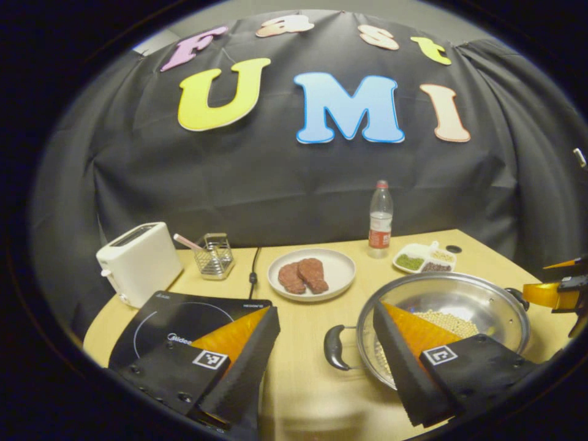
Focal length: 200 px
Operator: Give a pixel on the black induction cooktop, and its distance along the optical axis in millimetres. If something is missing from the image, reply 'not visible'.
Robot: (173, 318), 253 mm
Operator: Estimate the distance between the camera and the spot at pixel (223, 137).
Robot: 535 mm
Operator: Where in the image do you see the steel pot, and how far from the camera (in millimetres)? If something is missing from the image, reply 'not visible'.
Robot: (467, 293), 219 mm
